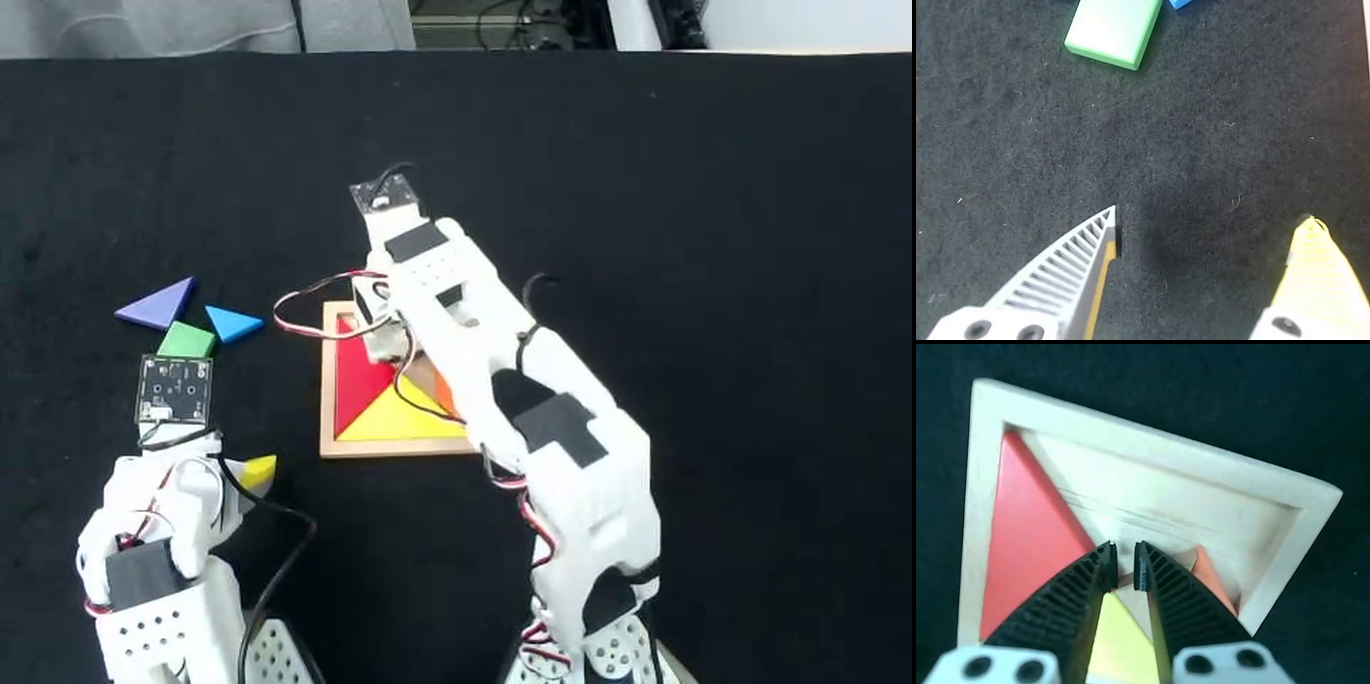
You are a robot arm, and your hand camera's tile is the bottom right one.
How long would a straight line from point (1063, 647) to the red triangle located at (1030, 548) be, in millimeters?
~59 mm.

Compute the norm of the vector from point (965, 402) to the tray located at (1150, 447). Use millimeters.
~65 mm.

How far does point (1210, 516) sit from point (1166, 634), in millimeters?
~53 mm.

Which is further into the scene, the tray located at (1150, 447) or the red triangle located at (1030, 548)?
The red triangle.

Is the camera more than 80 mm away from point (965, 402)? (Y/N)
Y.

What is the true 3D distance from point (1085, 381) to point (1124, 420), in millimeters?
~18 mm.

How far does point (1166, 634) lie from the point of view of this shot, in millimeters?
~85 mm.

